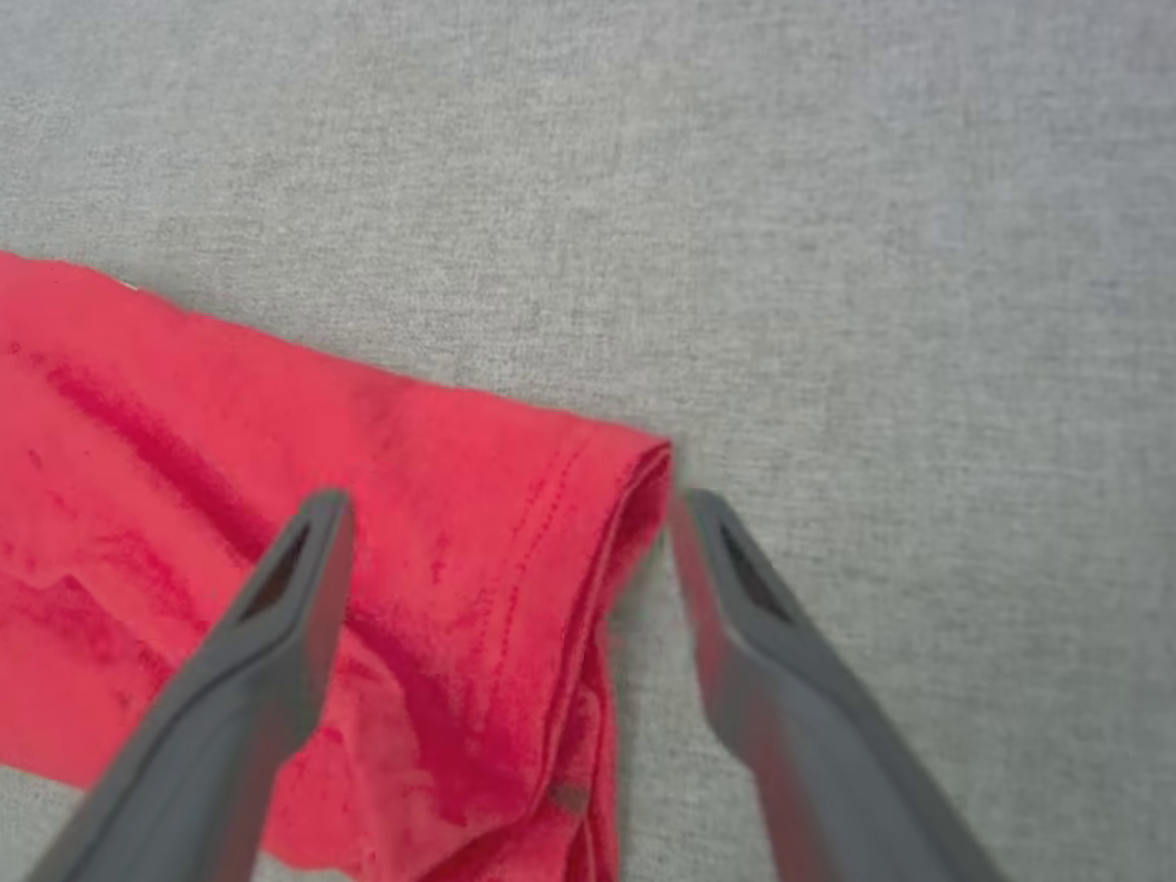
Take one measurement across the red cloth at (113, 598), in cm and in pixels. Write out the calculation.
Physical size ≈ 12.6 cm
Endpoints: (52, 777), (211, 319)
Apparent size = √((211 − 52)² + (777 − 319)²) = 485 px
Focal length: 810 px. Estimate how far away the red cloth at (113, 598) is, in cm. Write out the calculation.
Depth = focal length × physical size / apparent size = 810 × 12.6 / 485 = 21.0 cm
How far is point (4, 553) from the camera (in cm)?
21.6
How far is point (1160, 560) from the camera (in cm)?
14.0
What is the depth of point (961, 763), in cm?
14.4
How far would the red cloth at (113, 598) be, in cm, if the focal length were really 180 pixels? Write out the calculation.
Depth = focal length × physical size / apparent size = 180 × 12.6 / 485 = 4.7 cm
